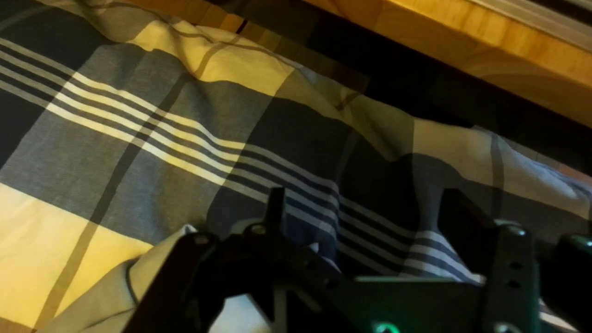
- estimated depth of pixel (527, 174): 27.9 cm.
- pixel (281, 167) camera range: 24.9 cm.
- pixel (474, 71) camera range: 22.1 cm.
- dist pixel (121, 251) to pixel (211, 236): 14.8 cm.
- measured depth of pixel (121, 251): 22.8 cm.
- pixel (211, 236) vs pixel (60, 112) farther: Pixel (60, 112).
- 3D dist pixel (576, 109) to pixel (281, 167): 19.2 cm.
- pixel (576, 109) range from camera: 20.9 cm.
